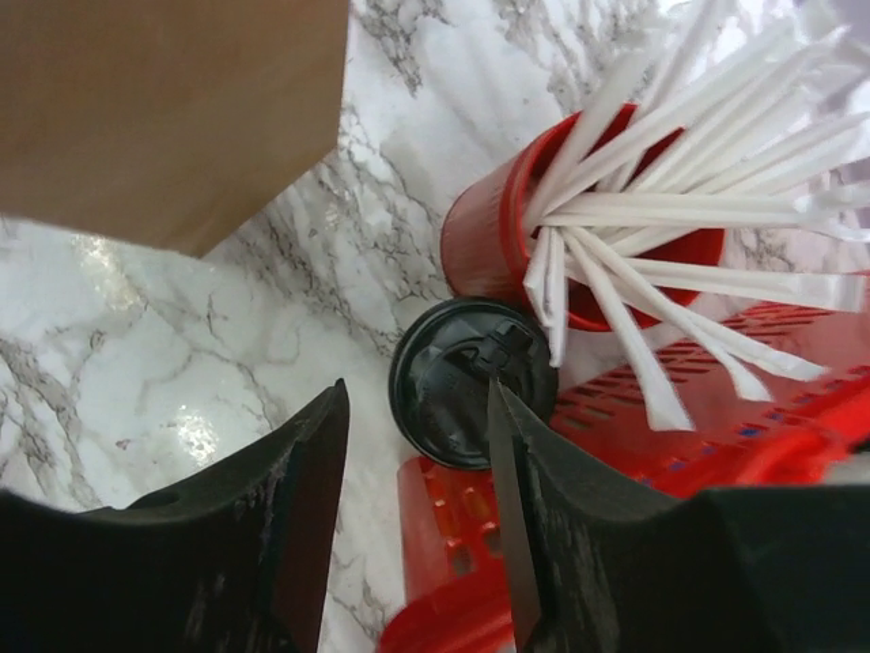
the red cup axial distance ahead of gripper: 13.2cm
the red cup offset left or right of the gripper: right 3.1cm
